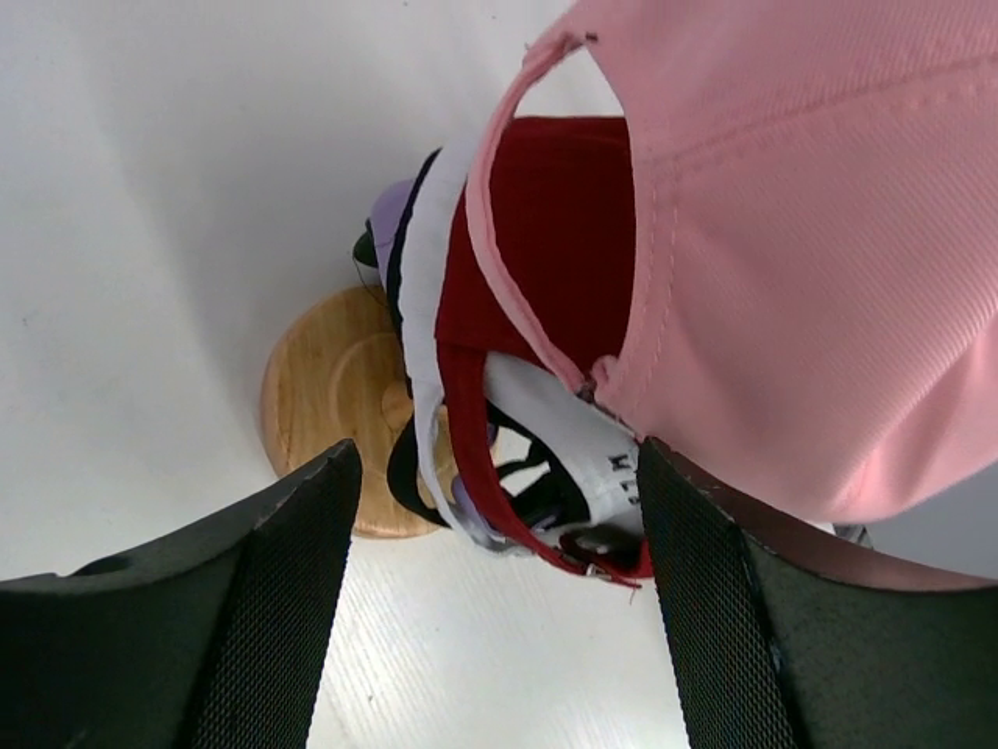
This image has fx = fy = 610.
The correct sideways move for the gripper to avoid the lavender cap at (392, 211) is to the right.
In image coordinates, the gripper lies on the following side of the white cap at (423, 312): right.
